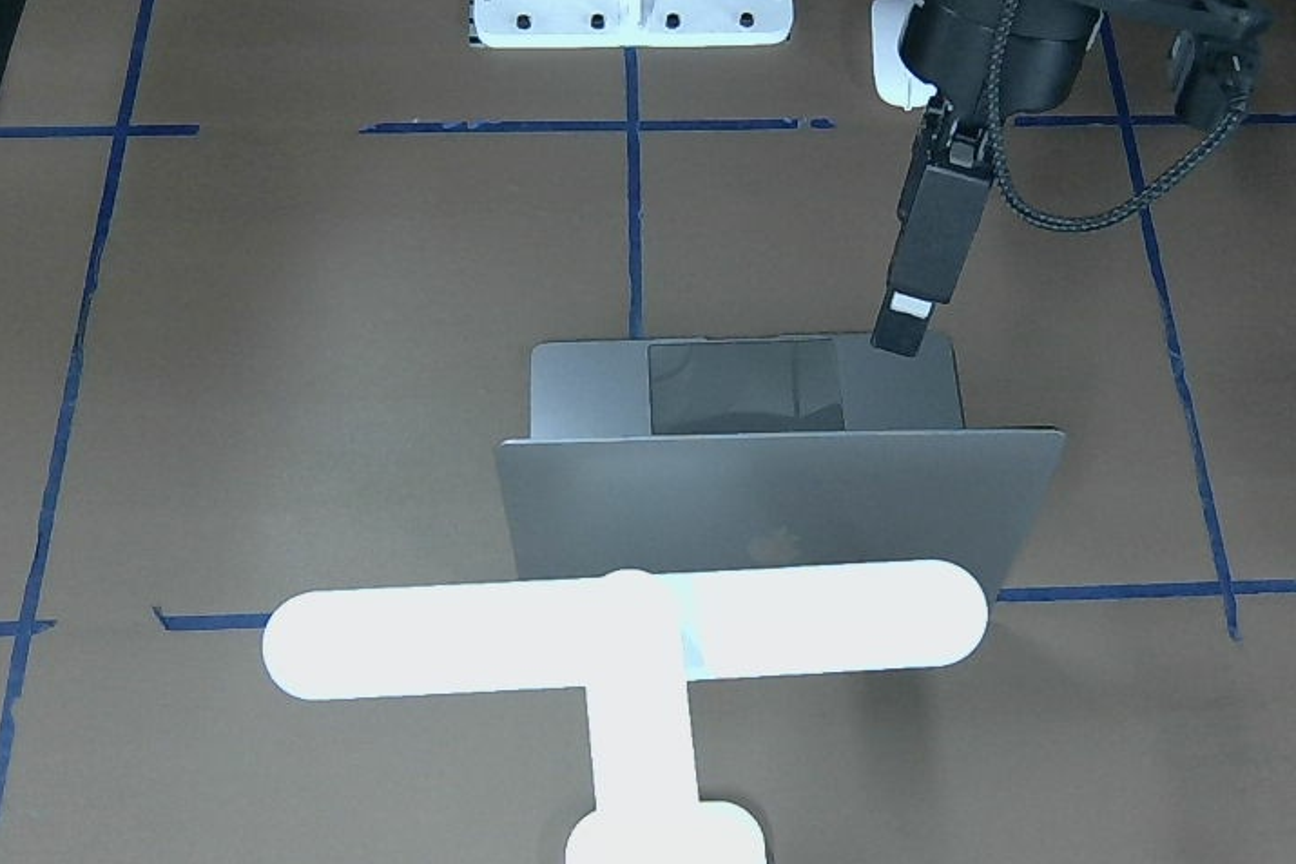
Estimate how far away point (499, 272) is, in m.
0.936
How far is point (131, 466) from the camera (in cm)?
85.9
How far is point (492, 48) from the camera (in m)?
1.018
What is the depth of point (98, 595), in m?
0.820
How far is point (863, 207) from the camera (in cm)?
97.4
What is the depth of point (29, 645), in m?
0.811
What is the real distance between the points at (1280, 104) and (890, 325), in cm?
67.1
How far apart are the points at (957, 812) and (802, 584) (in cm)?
37.0
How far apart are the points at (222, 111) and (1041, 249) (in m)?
0.649
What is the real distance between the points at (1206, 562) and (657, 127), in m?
0.531
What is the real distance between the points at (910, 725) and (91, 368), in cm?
62.2
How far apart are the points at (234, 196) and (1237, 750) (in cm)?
82.1
